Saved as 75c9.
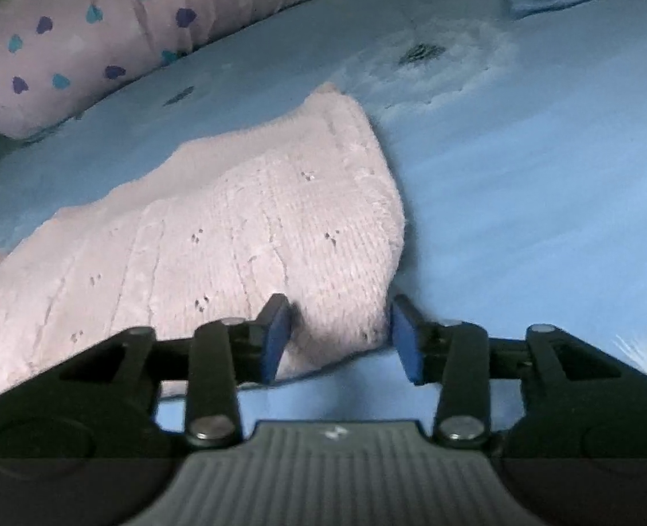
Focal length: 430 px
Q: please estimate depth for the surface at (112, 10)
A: 61.5 cm
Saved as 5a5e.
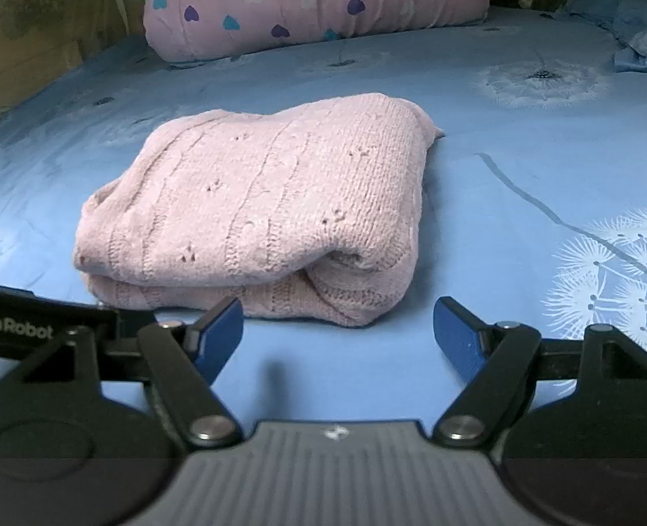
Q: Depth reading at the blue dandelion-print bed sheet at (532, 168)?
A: 27.4 cm
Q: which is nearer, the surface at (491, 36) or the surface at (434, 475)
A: the surface at (434, 475)
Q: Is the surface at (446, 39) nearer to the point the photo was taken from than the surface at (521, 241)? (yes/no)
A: no
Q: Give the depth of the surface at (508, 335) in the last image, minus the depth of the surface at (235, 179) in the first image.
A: -13.4 cm
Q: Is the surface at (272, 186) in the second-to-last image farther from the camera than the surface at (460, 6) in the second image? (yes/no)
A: no
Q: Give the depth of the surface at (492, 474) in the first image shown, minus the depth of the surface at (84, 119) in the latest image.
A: -72.1 cm
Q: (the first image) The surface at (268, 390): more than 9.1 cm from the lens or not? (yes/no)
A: yes
